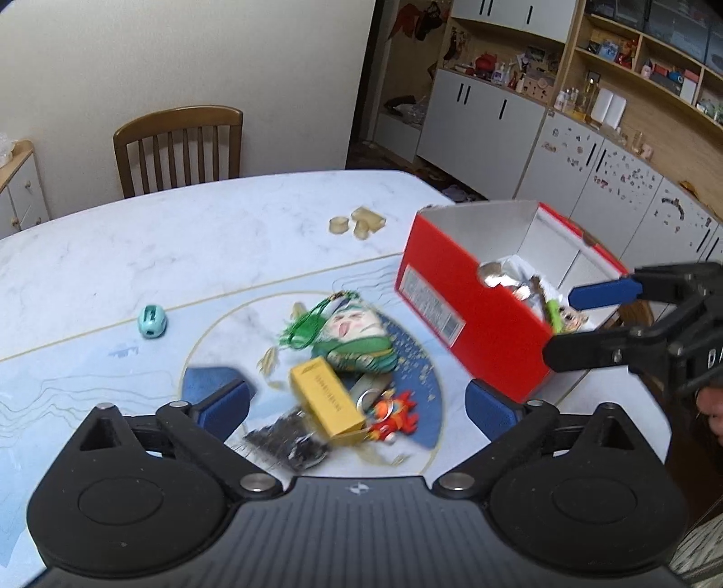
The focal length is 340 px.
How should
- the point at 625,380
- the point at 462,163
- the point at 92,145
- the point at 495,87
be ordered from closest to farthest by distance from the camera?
the point at 625,380 < the point at 92,145 < the point at 495,87 < the point at 462,163

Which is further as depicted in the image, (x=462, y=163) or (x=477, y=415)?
(x=462, y=163)

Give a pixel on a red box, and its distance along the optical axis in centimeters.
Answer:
[452,294], 33.7 centimeters

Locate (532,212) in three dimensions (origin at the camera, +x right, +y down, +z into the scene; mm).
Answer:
(284, -146, 488)

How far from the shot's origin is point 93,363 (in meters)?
0.262

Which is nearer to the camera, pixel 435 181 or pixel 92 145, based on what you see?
pixel 92 145

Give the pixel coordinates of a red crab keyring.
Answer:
(393,413)

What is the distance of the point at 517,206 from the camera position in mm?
459

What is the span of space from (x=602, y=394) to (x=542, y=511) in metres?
0.425

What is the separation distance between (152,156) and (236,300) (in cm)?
94.2

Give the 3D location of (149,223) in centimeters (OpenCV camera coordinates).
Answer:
(-32.2, -12.1, 44.3)

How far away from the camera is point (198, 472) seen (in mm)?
58

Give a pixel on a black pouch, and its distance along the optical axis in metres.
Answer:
(284,441), 0.234 metres

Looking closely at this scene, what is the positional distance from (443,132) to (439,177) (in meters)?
0.424

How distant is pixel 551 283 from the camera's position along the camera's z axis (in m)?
0.503

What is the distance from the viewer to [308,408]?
0.872ft

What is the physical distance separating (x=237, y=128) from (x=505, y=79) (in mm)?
2152

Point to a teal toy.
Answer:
(152, 321)

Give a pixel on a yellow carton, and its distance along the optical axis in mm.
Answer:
[328, 395], 263 mm

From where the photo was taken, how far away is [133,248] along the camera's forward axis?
396mm

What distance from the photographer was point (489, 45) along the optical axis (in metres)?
1.986

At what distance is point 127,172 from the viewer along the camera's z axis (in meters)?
0.862
